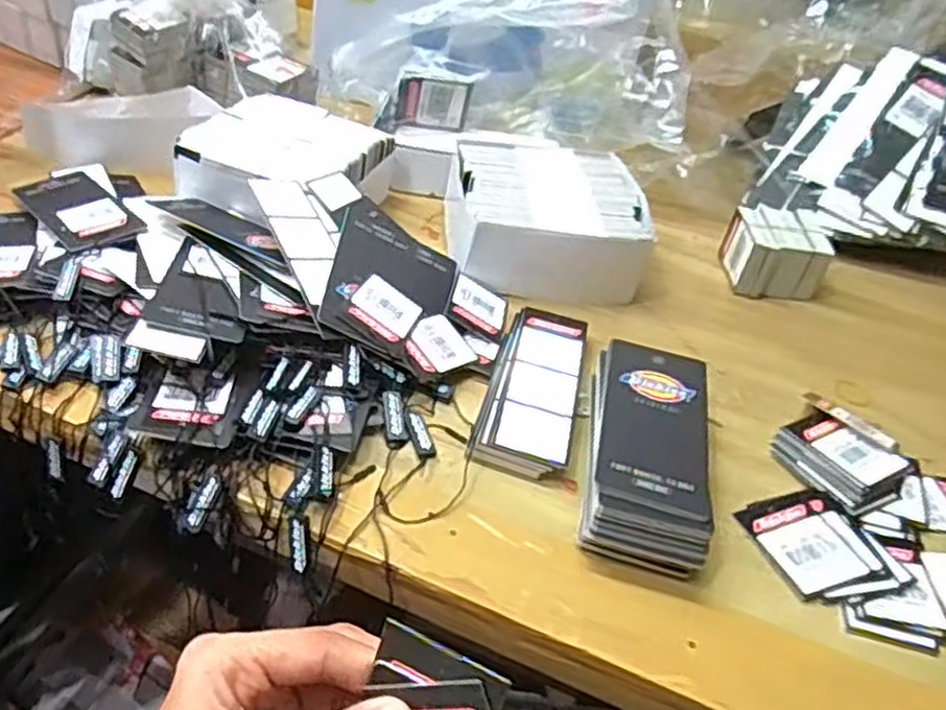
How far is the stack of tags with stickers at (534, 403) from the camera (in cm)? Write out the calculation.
Edges: (557, 314), (513, 473)
Real size: about 8.9 cm
Apparent size = sqrt((557 - 513)^2 + (473 - 314)^2) = 165 px
Focal length: about 780 px
Depth = focal length * real size / apparent size = 780 * 8.9 / 165 = 42.1 cm
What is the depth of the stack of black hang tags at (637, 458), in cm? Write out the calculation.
Edges: (666, 351), (645, 568)
Real size: about 10.7 cm
Apparent size = sqrt((666 - 645)^2 + (568 - 351)^2) = 218 px
Depth = focal length * real size / apparent size = 780 * 10.7 / 218 = 38.3 cm
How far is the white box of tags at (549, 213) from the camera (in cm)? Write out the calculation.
Edges: (443, 220), (653, 220)
Real size: about 14.0 cm
Apparent size = 653 - 443 = 210 px
Depth = focal length * real size / apparent size = 780 * 14.0 / 210 = 52.0 cm
